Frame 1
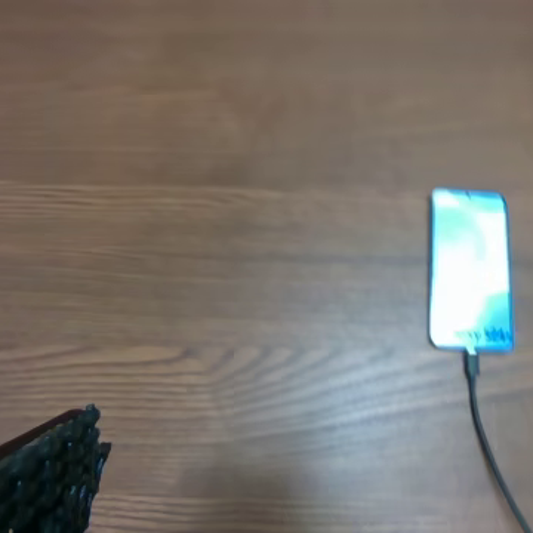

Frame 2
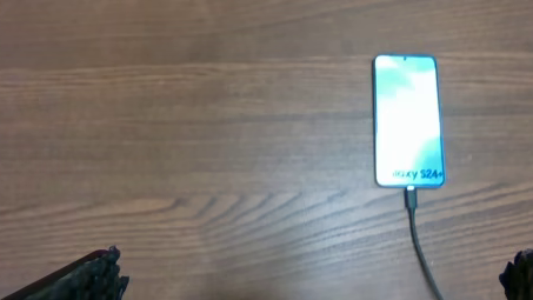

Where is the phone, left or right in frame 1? right
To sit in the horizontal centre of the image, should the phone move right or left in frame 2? left
